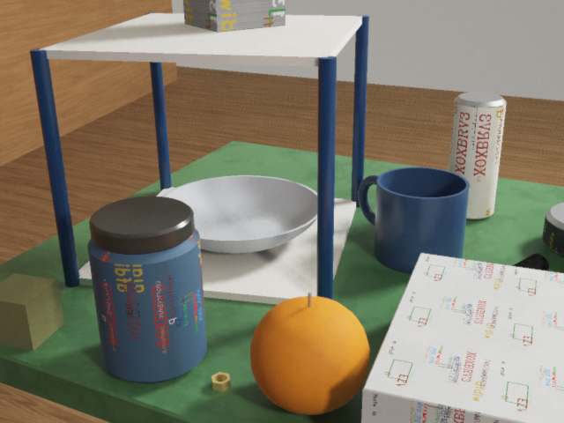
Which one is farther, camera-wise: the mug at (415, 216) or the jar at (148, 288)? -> the mug
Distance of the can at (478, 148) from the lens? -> approximately 0.729 metres
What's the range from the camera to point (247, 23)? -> approximately 0.647 metres
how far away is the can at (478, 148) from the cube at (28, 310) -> approximately 0.470 metres
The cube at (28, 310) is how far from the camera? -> approximately 0.533 metres
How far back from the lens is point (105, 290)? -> approximately 0.475 metres
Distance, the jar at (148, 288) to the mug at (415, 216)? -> approximately 0.271 metres
